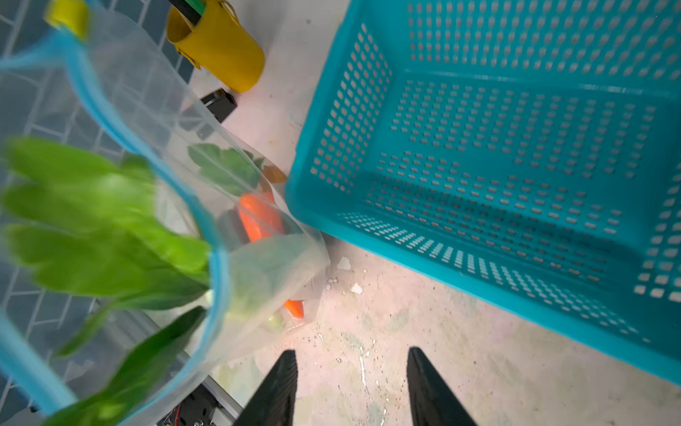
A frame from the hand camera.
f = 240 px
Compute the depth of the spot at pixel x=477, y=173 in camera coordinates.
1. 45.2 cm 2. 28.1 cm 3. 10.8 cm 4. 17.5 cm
2
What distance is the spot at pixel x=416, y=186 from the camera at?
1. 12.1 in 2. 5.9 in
1
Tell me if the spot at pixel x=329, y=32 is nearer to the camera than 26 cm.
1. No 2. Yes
1
